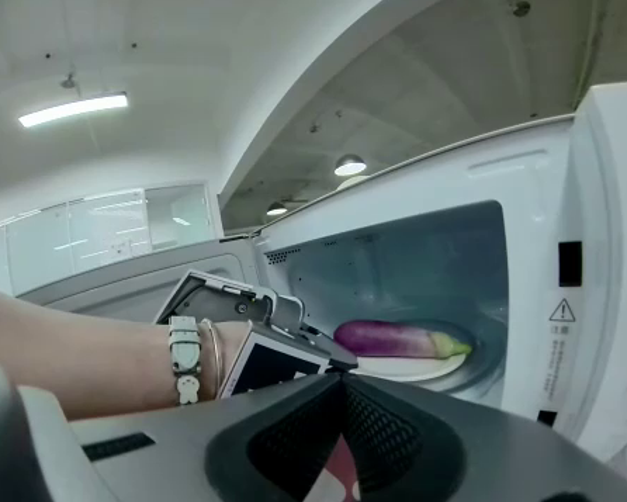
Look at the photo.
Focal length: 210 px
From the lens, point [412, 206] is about 12.2 cm away.
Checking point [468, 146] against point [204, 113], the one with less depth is point [468, 146].
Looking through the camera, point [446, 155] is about 9.9 cm away.
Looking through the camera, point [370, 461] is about 6.6 cm away.
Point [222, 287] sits 17.3 cm from the camera.
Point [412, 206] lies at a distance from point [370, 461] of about 14.0 cm.
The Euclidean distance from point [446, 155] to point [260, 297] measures 16.1 cm.
